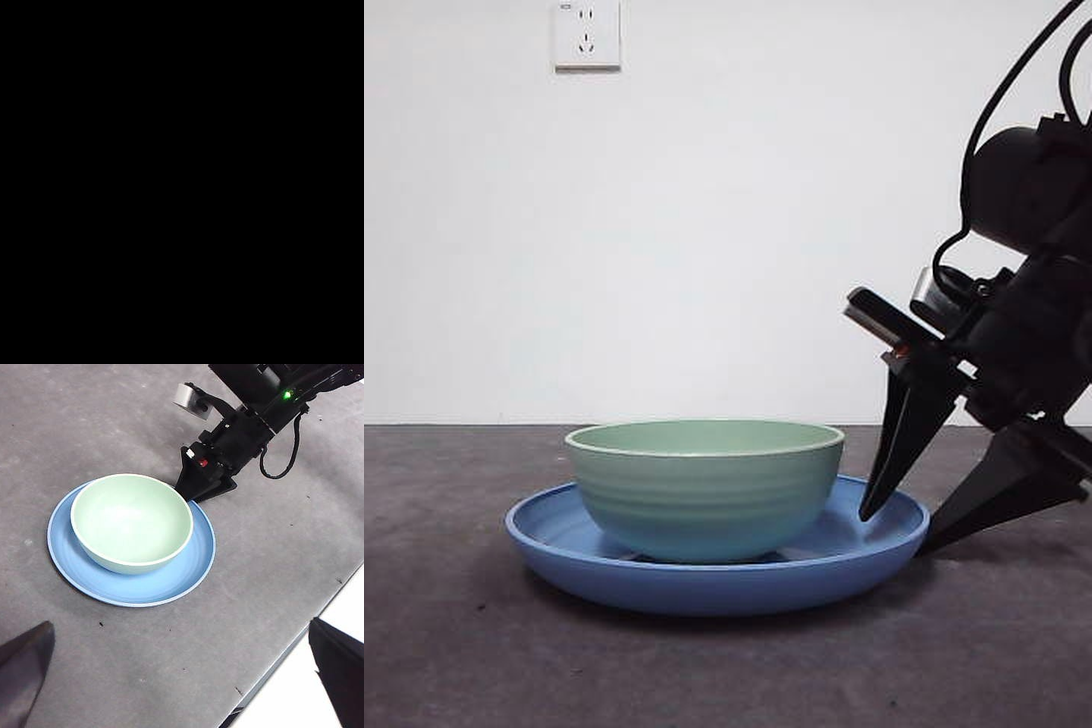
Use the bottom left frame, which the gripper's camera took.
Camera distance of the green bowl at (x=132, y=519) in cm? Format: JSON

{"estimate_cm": 44.9}

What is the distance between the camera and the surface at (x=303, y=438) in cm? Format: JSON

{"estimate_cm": 67.4}

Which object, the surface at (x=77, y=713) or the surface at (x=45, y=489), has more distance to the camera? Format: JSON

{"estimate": "surface at (x=45, y=489)"}

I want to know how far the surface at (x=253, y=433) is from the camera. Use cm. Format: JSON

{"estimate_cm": 40.8}

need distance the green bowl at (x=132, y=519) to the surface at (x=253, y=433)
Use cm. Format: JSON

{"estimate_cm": 18.3}

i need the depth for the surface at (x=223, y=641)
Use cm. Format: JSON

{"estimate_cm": 38.3}

